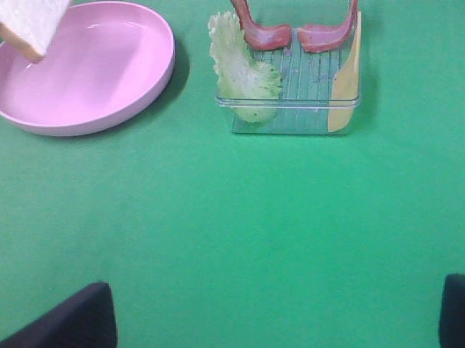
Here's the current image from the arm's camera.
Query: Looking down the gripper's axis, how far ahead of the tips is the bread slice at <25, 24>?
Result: Roughly 30.9 centimeters
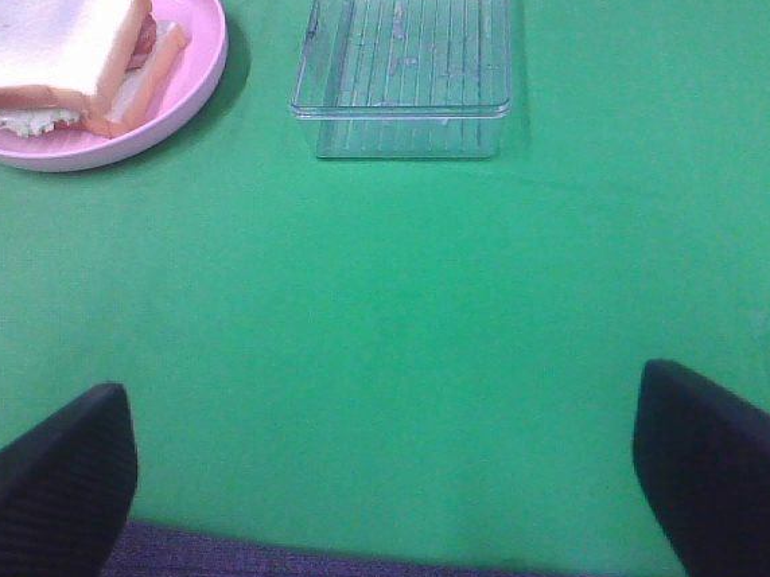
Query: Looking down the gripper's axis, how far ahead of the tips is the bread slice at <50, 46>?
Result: Roughly 38.8 centimeters
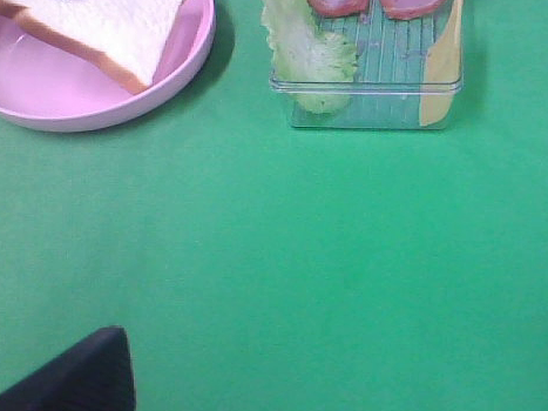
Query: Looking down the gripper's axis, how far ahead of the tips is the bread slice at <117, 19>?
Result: Roughly 39.2 centimeters
